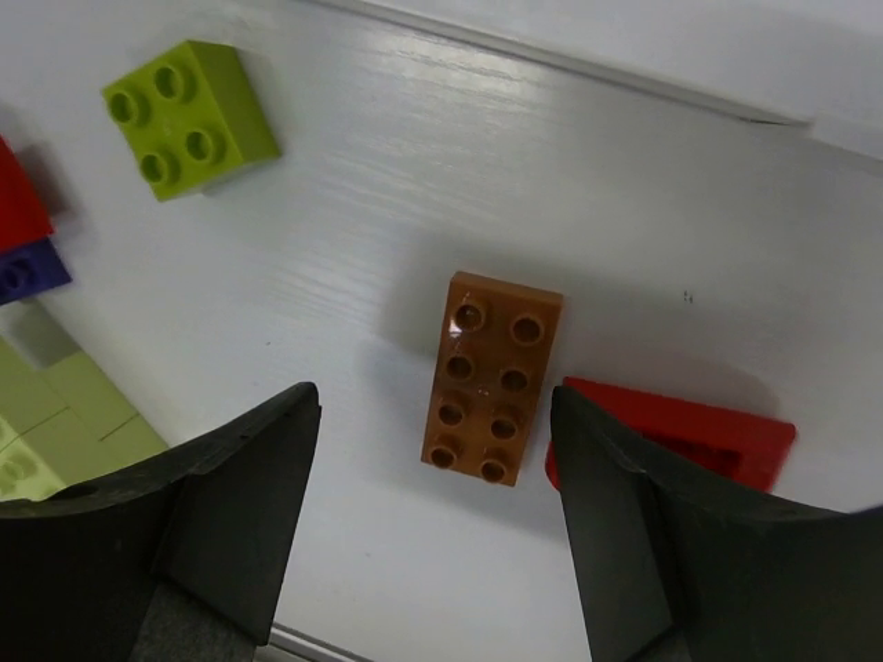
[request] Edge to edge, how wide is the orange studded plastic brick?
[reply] 3.0 centimeters
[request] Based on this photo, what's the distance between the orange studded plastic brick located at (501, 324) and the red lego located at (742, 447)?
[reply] 7.0 centimeters
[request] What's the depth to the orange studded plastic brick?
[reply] 14.9 centimeters
